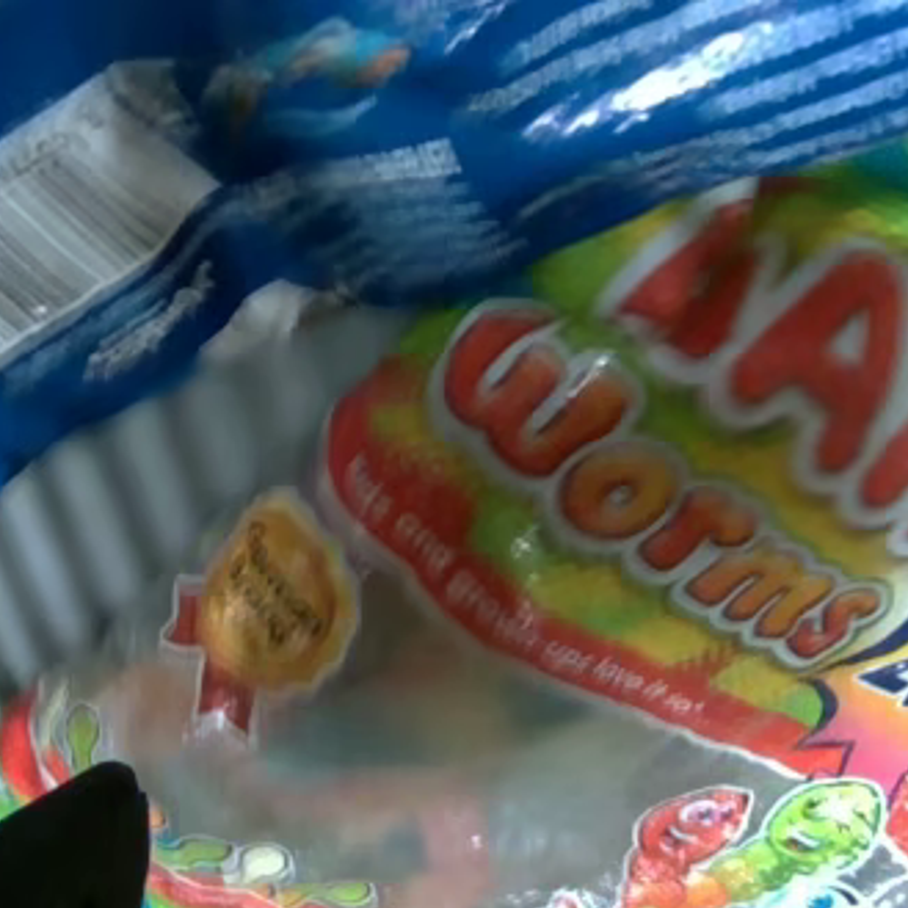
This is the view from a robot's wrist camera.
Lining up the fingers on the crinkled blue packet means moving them 4 cm to the left and 6 cm up.
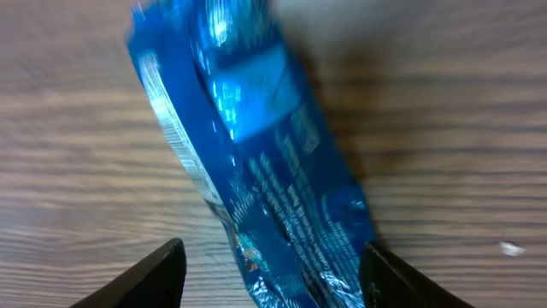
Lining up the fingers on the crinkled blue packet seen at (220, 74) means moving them 1 cm to the left and 6 cm up.
